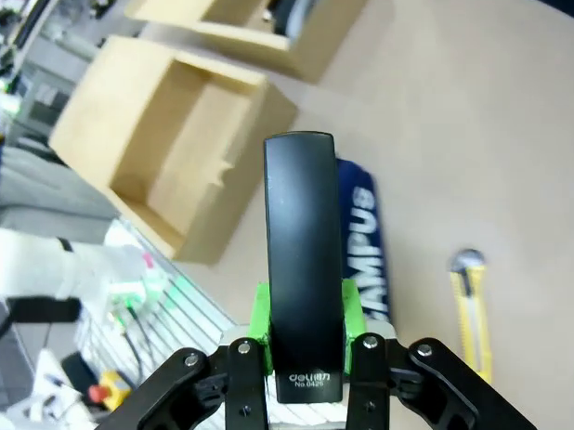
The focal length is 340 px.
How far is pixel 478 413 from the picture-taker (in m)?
0.070

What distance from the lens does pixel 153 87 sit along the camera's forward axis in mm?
448

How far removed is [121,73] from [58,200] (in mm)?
1361

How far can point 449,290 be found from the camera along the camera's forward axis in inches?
12.63

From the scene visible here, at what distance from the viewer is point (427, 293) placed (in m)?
0.331

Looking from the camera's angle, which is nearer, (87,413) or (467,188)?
(467,188)

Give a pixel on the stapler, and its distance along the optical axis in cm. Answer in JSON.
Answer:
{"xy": [301, 222], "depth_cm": 11.9}

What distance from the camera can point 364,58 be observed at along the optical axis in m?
0.404

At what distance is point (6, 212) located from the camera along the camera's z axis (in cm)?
125.9

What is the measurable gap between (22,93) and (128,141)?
67.09 inches

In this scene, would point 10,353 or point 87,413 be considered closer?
point 87,413

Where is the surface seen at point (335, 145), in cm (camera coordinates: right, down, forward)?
(5.9, -8.5, 40.3)

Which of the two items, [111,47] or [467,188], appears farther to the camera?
[111,47]

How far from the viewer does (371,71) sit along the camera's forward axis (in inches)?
15.66

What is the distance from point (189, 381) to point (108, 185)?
17.62 inches

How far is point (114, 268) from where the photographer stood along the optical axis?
630 millimetres

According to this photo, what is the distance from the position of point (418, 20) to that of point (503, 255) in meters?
0.317

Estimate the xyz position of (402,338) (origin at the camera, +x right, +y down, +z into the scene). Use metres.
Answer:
(0.124, 0.132, 0.333)
